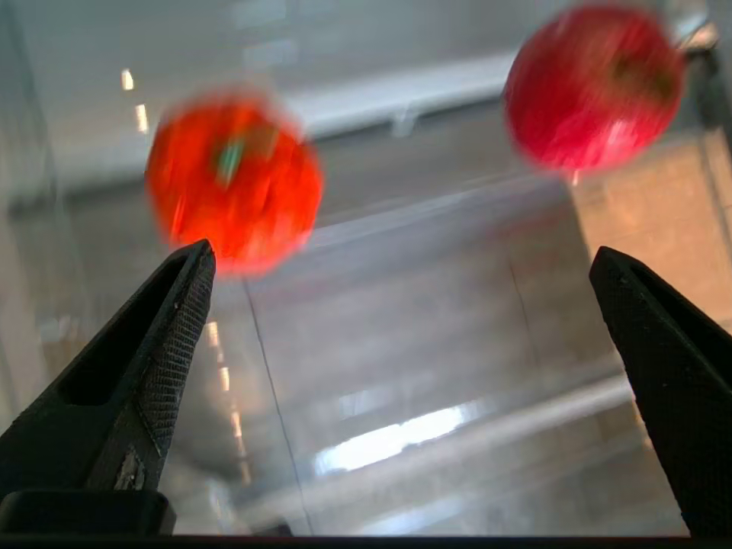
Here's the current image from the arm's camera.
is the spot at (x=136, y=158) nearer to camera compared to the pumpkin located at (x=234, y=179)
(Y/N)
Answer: N.
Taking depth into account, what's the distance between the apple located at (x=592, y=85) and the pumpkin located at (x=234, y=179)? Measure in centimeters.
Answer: 16.3 cm.
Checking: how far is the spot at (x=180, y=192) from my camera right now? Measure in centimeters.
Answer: 21.2 cm.
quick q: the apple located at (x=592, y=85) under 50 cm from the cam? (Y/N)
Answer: Y.
